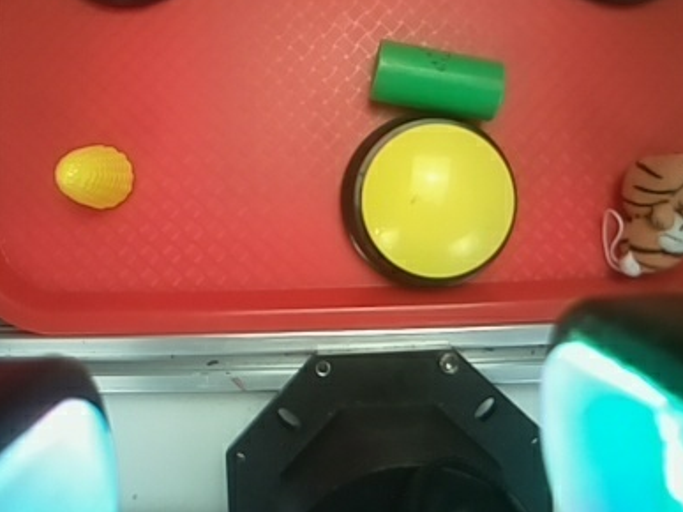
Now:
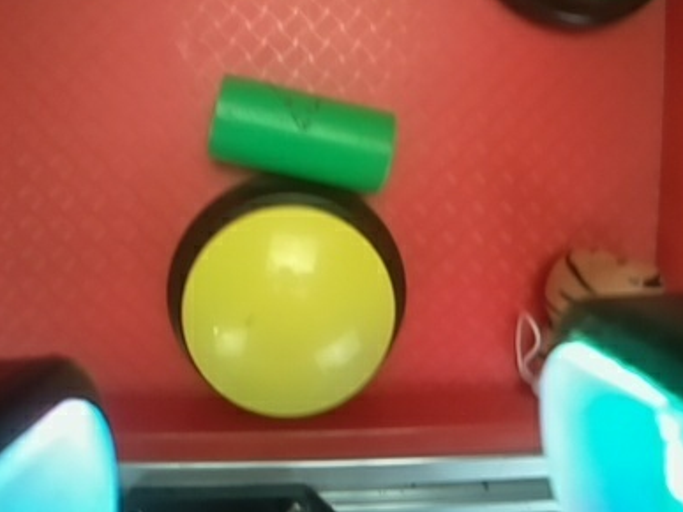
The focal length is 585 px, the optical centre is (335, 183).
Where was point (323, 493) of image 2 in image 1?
[464, 352]
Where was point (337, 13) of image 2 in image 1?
[452, 0]
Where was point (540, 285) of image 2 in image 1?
[618, 189]
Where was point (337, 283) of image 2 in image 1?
[472, 176]
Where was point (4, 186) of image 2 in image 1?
[218, 132]
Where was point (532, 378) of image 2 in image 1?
[618, 265]
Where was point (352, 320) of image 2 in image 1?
[484, 203]
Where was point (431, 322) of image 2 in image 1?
[535, 224]
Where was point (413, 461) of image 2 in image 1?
[531, 329]
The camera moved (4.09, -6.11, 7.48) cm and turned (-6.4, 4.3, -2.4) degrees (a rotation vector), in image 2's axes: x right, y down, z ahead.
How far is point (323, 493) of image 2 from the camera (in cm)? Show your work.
Same point in image 1: (464, 352)
Lens distortion: small
Corrected for the turn = (464, 352) rotated by (6.4, -4.3, 2.4) degrees = (410, 286)
Disparity in y = 286 - 493 = -207 px
Pixels from centre = 286 - 183 = 103 px
Depth = (focal length · move down - pixels from centre · move ahead) / disparity = (585 · (-6.11) - 103 · 7.48) / (-207) = (-3574.35 - 770.44) / (-207) = -4344.79 / (-207) = 21.0 cm
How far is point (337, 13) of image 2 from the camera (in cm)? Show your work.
Same point in image 1: (452, 0)
Lens distortion: small
Corrected for the turn = (452, 0) rotated by (6.4, -4.3, 2.4) degrees = (420, -67)
Disparity in x = 420 - 337 = 83 px
Pixels from centre = 420 - 335 = 85 px
Depth = (focal length · move right - pixels from centre · move ahead) / disparity = (585 · 4.09 - 85 · 7.48) / 83 = (2392.65 - 635.8) / 83 = 1756.85 / 83 = 21.2 cm
